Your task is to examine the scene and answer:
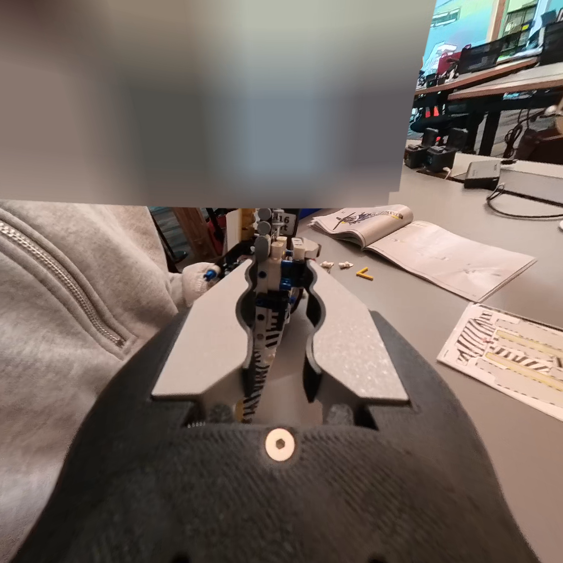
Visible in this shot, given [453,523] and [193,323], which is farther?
[193,323]

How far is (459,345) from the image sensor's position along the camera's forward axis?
0.249 metres

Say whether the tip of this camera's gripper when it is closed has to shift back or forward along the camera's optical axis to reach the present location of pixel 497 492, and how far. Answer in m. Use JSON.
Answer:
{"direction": "back", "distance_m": 0.105}

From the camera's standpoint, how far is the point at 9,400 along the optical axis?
122mm

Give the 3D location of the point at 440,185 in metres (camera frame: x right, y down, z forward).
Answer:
(0.393, -0.239, 0.585)

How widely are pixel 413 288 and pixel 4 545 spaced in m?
0.397

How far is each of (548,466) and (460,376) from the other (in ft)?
0.242

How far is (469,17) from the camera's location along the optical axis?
4335 mm

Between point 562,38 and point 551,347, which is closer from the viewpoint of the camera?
point 551,347

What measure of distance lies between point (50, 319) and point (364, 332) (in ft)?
0.634

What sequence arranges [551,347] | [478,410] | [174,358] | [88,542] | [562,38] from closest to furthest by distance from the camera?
[88,542]
[174,358]
[478,410]
[551,347]
[562,38]

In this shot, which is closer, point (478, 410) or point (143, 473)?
point (143, 473)

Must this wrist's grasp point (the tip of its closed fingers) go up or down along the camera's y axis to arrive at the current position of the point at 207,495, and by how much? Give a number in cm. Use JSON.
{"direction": "down", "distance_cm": 5.3}

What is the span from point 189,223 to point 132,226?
1818 millimetres

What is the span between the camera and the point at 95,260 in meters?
0.193

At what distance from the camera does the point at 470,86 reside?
1.887 meters

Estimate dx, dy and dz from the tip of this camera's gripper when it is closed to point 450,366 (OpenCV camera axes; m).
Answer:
(0.168, 0.099, 0.082)

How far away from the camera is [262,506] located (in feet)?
0.137

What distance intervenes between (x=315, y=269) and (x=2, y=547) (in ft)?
0.624

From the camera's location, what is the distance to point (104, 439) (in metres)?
0.054

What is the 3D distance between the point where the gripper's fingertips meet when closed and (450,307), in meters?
0.255

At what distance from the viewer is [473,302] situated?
11.37 inches

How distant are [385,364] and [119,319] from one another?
22.9 centimetres

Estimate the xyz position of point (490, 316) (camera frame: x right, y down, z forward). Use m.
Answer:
(0.237, 0.040, 0.269)

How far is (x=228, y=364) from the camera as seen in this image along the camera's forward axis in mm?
71

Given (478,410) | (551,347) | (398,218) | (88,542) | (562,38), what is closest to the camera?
(88,542)

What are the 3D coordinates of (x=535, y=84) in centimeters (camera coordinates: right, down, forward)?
(141.8, -109.7, 131.6)
